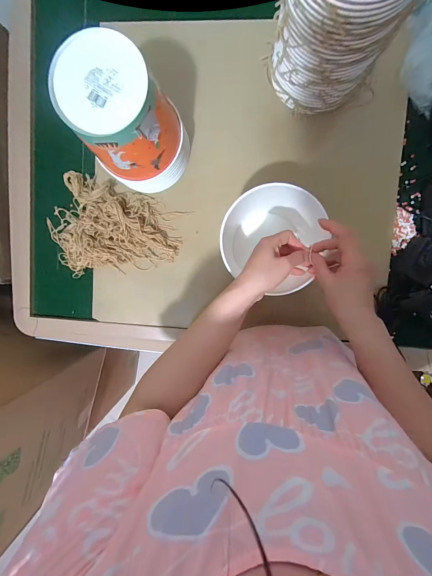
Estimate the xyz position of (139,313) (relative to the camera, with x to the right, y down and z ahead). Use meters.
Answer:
(-0.166, 0.054, 0.576)

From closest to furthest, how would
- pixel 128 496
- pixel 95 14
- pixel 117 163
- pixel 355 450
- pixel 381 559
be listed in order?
pixel 381 559 < pixel 128 496 < pixel 355 450 < pixel 117 163 < pixel 95 14

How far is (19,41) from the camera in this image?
52.0 centimetres

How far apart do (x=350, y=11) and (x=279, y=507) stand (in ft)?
1.614

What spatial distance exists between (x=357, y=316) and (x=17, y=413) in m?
0.675

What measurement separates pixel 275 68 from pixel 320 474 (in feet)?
1.919

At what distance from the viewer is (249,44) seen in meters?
0.483

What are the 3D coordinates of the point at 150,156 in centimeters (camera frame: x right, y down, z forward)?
(-10.3, -20.7, 41.8)

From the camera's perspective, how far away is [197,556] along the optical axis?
6.43 inches

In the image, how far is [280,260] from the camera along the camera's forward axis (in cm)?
34.3

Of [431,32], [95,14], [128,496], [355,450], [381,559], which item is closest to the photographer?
[381,559]

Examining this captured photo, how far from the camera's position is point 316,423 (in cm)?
25.7

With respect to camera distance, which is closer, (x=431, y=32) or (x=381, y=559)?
(x=381, y=559)

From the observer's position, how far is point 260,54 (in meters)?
0.486

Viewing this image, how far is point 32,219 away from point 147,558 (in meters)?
0.622

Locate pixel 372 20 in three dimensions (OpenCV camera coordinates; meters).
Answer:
(0.185, -0.316, 0.314)

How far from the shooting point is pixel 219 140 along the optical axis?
50.5 centimetres

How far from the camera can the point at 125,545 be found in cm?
17.1

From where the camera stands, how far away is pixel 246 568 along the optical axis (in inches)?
6.29

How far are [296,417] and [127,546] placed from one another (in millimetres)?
172

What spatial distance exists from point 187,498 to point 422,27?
0.763 metres

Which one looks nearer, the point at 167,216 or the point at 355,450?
the point at 355,450

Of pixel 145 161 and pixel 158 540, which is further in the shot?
pixel 145 161
